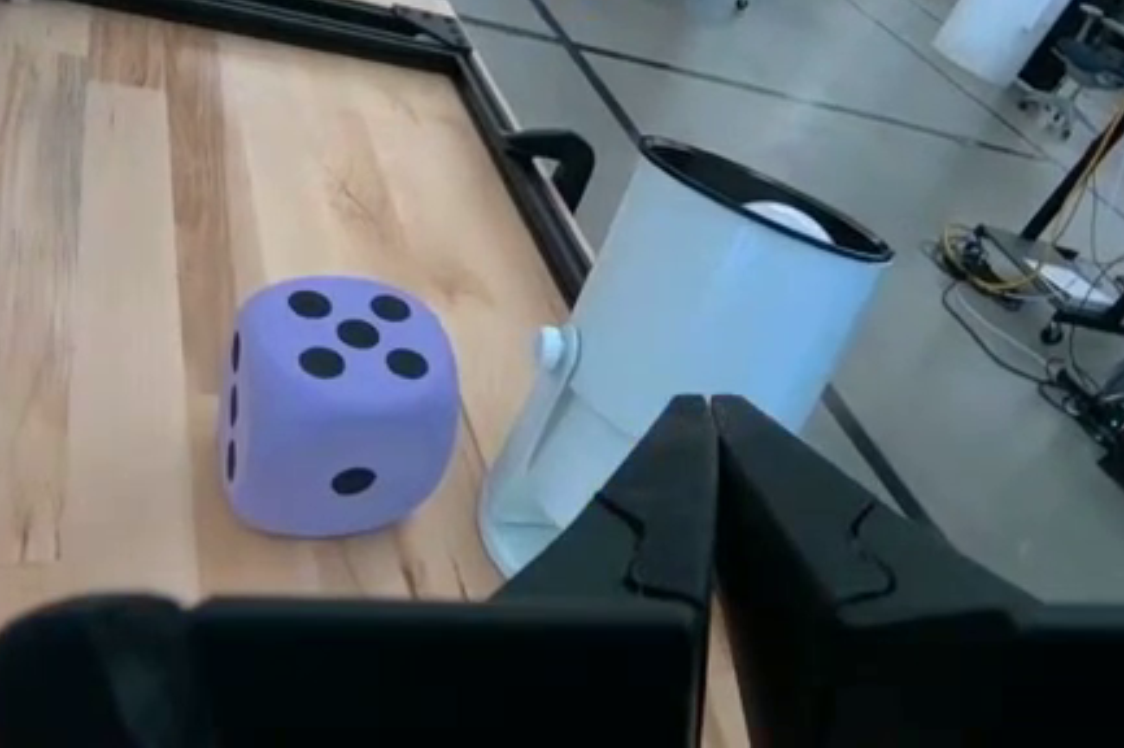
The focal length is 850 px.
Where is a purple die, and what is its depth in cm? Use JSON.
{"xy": [343, 393], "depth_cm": 31.0}
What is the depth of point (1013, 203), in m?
4.10
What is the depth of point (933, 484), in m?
2.04
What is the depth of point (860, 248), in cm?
32.1
